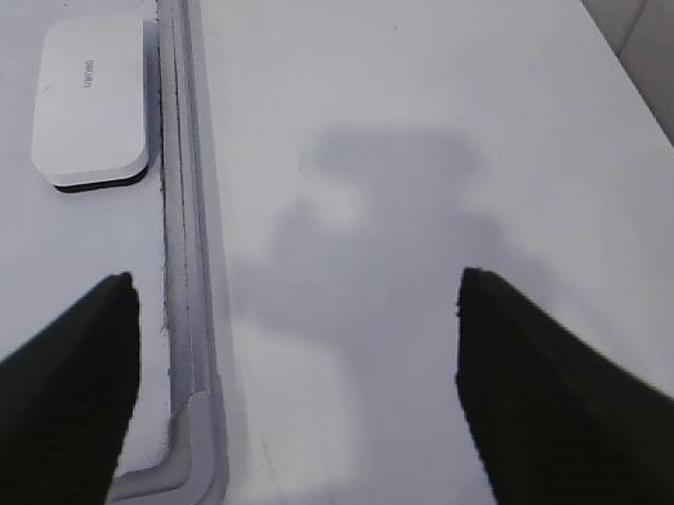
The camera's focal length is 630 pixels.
Prompt: How wide does the hand have to open to take the white eraser (cm)? Reply in plain English.
Response: Something like 6.3 cm.

Prompt: What's the z-distance of the white eraser from the camera (cm)? Reply in plain English.
Response: That's 35.6 cm.

